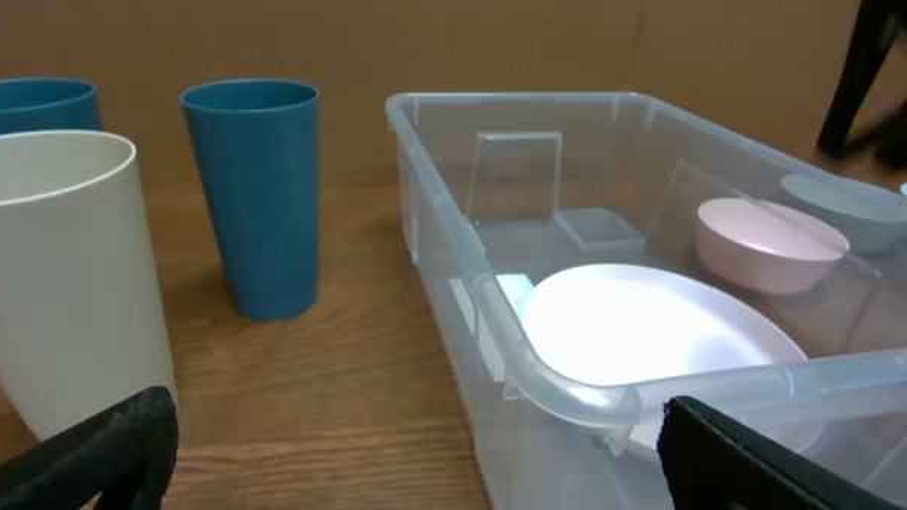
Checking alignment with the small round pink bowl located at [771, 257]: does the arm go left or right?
right
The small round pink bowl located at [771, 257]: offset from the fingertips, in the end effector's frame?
25.9 cm right; 10.0 cm down; 25.0 cm forward
